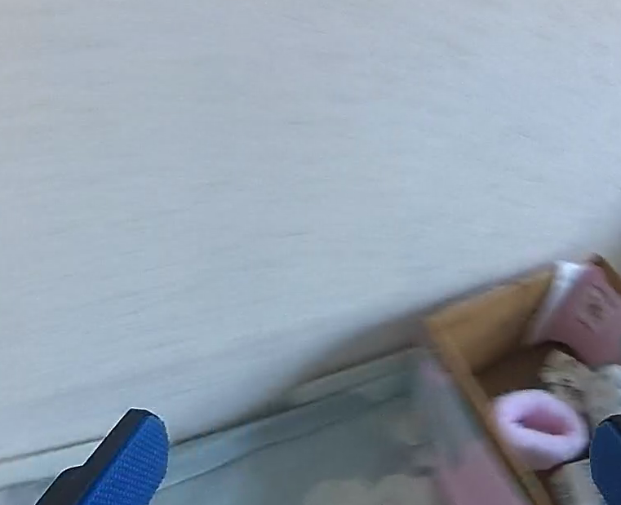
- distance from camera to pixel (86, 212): 21 cm.
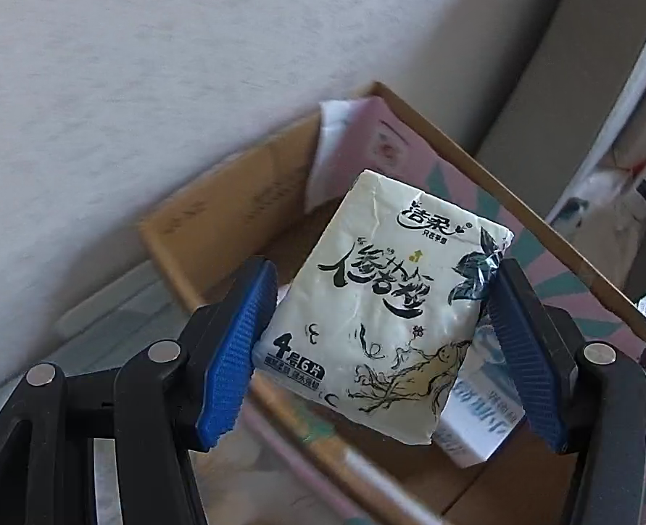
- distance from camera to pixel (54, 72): 15 cm.
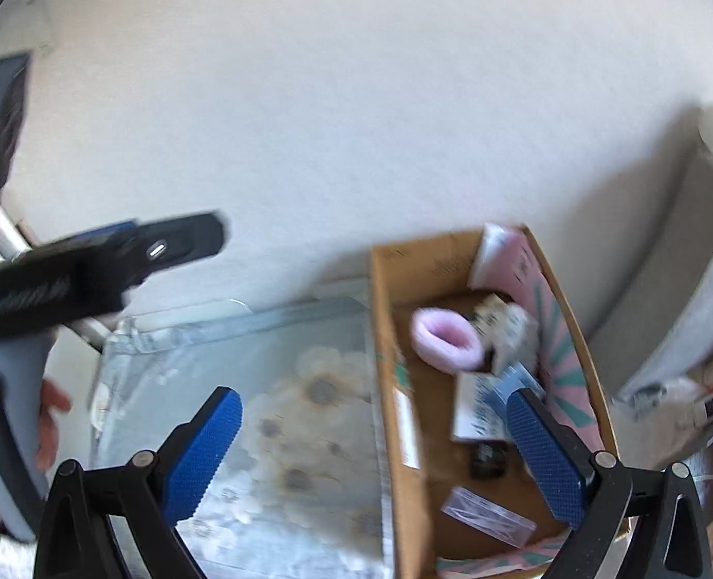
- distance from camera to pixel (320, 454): 30 cm.
